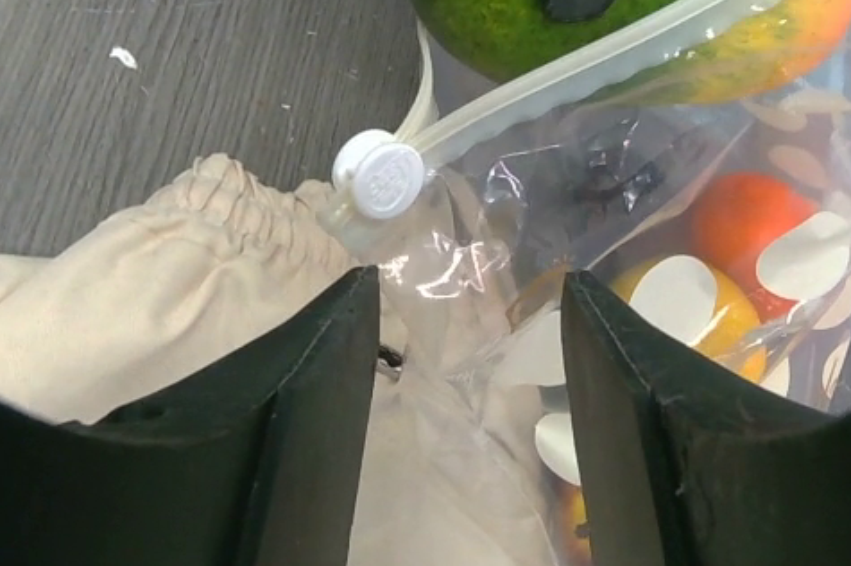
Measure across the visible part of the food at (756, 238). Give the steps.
Actual span: about 3.0 cm
Edges: (725, 271), (799, 195)
Span in the image = sqrt((799 - 725)^2 + (271 - 195)^2) = 106 px
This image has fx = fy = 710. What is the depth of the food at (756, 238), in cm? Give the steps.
Distance from the camera = focal length * actual span / span in the image = 710 * 3.0 / 106 = 20.1 cm
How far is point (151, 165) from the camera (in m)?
0.235
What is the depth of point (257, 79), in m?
0.263
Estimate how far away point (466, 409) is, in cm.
22.4
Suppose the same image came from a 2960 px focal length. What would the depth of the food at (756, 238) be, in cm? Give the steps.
Distance from the camera = focal length * actual span / span in the image = 2960 * 3.0 / 106 = 83.8 cm
